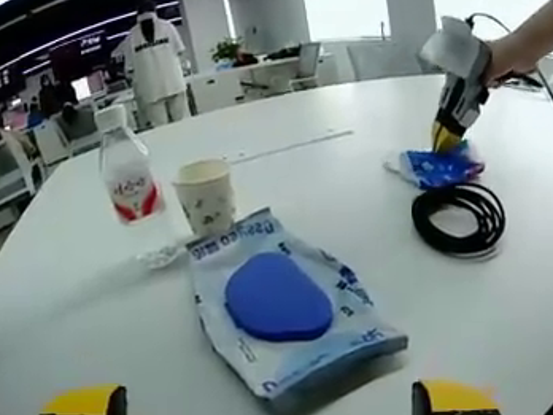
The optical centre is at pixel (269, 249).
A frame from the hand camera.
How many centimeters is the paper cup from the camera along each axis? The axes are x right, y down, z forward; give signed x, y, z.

(-6.4, -4.6, 32.7)

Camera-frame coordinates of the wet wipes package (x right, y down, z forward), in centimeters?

(1.5, 5.5, 25.4)

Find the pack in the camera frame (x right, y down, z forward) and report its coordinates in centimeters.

(24.4, -10.1, 40.8)

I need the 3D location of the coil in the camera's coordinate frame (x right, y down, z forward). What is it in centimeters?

(21.3, -2.5, 33.3)

